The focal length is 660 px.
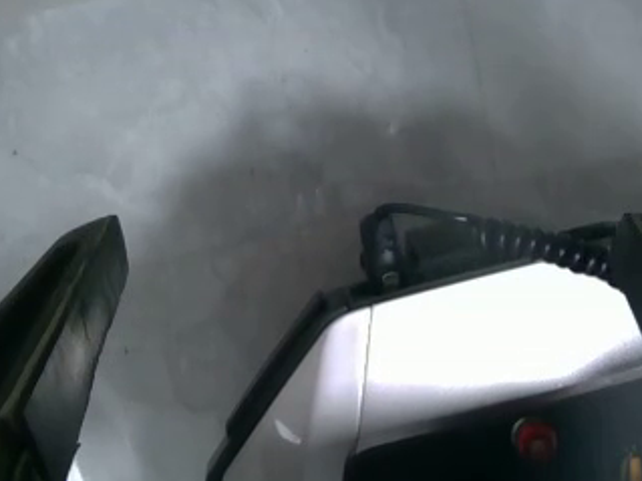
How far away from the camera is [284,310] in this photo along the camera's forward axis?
0.65 m

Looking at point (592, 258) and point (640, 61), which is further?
point (640, 61)

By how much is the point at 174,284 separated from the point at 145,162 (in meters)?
0.12

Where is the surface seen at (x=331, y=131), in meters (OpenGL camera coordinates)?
(0.010, 0.103, -0.633)

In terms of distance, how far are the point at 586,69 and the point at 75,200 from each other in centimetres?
50.8

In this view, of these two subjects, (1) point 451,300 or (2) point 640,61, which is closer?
(1) point 451,300

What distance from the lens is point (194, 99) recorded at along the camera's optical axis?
2.034 ft

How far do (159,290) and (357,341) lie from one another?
11.66 inches

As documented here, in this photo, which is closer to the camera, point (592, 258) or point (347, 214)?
point (592, 258)

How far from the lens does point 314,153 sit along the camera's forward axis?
0.63 m

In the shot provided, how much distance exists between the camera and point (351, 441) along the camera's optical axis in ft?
1.40

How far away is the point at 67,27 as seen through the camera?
0.60 meters

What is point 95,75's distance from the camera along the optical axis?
0.61 meters

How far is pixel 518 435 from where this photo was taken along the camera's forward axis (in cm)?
43.0

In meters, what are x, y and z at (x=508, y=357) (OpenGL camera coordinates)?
(0.122, -0.076, -0.422)

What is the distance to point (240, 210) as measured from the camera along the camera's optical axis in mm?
638

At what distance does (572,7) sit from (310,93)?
0.863 ft

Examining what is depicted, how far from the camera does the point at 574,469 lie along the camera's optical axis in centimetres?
44.9

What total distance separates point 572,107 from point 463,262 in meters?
0.30

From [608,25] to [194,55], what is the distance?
1.300 ft

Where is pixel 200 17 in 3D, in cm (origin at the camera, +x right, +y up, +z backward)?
(-11.1, 20.5, -61.1)
